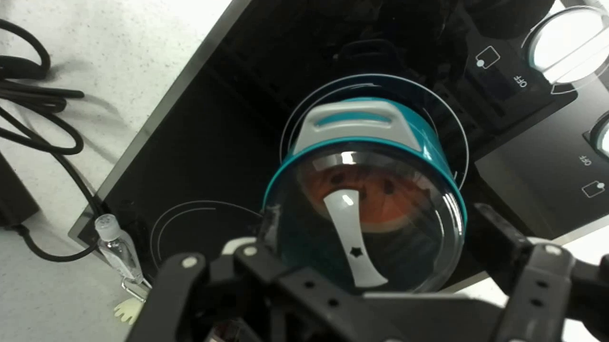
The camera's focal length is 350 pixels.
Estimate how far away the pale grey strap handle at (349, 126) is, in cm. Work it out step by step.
True span ≈ 5.2 cm
Endpoints: (301, 127), (408, 125)
Span in pixels = √((408 - 301)² + (127 - 125)²) = 107 px
Distance = focal length · true span / span in pixels = 350 · 5.2 / 107 = 17.0 cm
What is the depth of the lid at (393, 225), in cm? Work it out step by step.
True span ≈ 10.7 cm
Endpoints: (271, 184), (461, 248)
Span in pixels = √((461 - 271)² + (248 - 184)²) = 200 px
Distance = focal length · true span / span in pixels = 350 · 10.7 / 200 = 18.7 cm
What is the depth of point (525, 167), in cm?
24.4
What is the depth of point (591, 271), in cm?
11.2
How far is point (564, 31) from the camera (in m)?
0.19
